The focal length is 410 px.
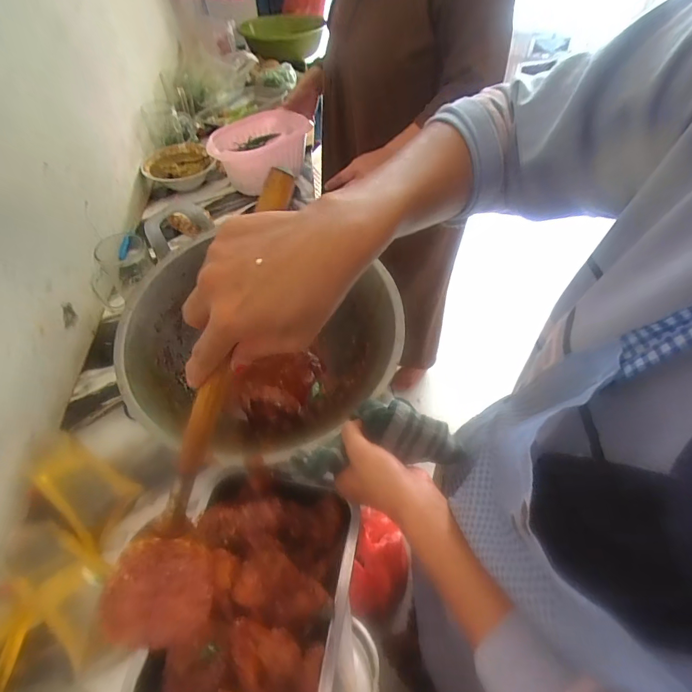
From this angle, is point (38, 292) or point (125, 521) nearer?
point (125, 521)

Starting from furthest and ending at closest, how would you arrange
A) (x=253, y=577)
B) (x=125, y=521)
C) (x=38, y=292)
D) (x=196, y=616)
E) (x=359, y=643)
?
(x=359, y=643) → (x=38, y=292) → (x=125, y=521) → (x=253, y=577) → (x=196, y=616)

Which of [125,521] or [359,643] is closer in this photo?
[125,521]

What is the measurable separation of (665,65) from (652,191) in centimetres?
6.1

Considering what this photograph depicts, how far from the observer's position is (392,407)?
1.317 ft

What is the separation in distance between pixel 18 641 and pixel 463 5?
0.789 meters

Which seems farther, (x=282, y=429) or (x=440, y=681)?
(x=440, y=681)

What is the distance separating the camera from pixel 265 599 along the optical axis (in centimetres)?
37.0

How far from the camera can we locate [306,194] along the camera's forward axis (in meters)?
0.939

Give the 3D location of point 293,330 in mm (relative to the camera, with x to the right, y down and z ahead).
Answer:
(-33, -10, 258)

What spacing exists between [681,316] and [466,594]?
23.8cm

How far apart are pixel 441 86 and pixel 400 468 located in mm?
513

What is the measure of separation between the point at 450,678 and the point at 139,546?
55.9 cm

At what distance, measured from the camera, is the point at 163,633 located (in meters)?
0.302

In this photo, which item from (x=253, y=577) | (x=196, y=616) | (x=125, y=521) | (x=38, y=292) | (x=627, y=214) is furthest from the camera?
(x=38, y=292)

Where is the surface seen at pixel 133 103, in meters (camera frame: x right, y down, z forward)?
(-0.447, -0.511, 0.862)

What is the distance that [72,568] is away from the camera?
17.53 inches

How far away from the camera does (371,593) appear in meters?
0.907

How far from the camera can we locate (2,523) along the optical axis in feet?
1.548

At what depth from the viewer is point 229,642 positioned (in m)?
0.341

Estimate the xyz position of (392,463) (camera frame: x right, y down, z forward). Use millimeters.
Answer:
(41, 103, 361)

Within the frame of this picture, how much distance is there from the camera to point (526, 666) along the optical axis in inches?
10.45

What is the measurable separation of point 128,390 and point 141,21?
1052mm
